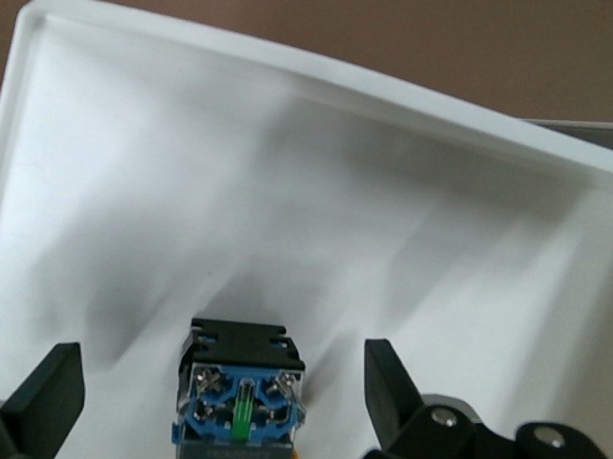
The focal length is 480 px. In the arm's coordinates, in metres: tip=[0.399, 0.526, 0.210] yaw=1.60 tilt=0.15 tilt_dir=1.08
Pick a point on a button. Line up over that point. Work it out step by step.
Button: pixel (240, 397)
Spot straight below the gripper: (224, 349)
Offset right in the picture ≈ 0.003 m
Offset up in the picture ≈ 0.000 m
Picture right, in the arm's axes = (cos(yaw), sin(yaw)) = (cos(1.60), sin(1.60)) = (-0.029, 1.000)
Picture up, in the arm's axes = (-sin(yaw), cos(yaw)) = (-1.000, -0.029)
Move = offset right × picture right + offset up × picture up = 0.003 × (-0.029, 1.000) + 0.000 × (-1.000, -0.029) = (0.000, 0.003) m
Target = tip + move = (0.399, 0.526) + (0.000, 0.003) = (0.399, 0.529) m
Length of the move = √(0.000² + 0.003²) = 0.003 m
Already lined up (within 0.02 m)? 0.003 < 0.02, so yes
